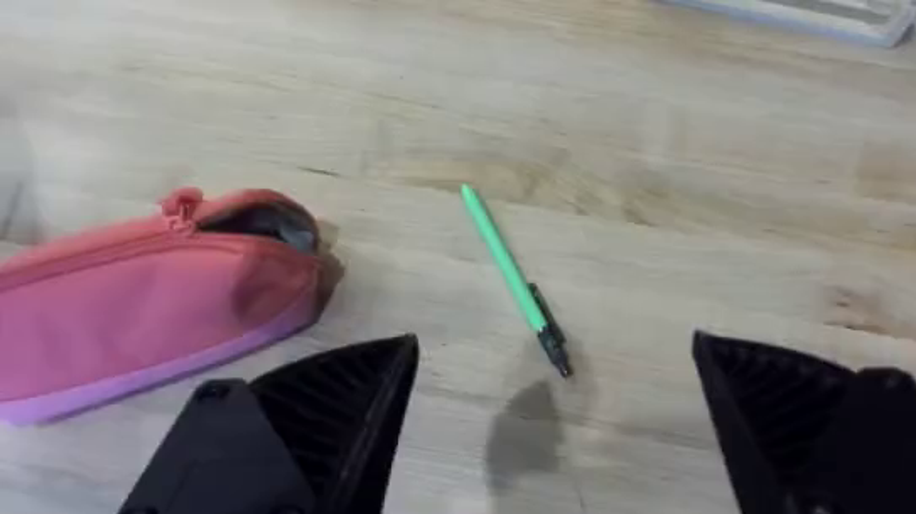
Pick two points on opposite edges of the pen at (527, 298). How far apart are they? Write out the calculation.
Actual size ≈ 14.6 cm
Opposite edges: (462, 184), (571, 373)
Size in pixels = √((571 − 462)² + (373 − 184)²) = 218 px
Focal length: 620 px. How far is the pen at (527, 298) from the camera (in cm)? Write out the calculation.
Depth = focal length × actual size / size in pixels = 620 × 14.6 / 218 = 41.5 cm
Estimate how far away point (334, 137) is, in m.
0.44
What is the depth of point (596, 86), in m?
0.44
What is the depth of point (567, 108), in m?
0.43
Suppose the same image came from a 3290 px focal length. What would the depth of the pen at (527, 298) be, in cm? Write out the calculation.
Depth = focal length × actual size / size in pixels = 3290 × 14.6 / 218 = 220.3 cm
